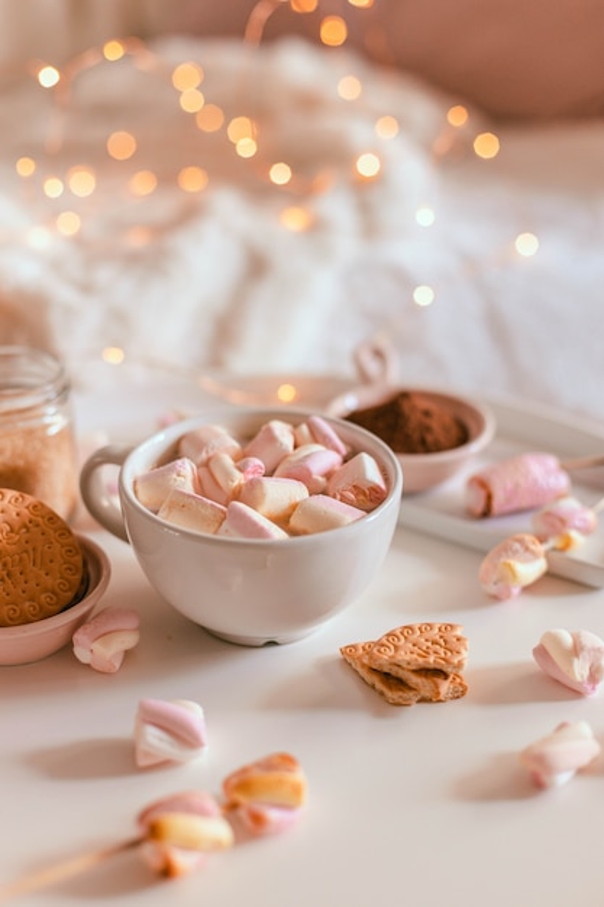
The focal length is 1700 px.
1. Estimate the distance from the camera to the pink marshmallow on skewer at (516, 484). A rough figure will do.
~849 mm
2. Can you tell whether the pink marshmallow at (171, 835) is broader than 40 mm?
nope
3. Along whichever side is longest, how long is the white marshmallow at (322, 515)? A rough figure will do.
~31 mm
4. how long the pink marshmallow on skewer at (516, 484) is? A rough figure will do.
~52 mm
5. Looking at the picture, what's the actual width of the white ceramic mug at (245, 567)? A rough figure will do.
~125 mm
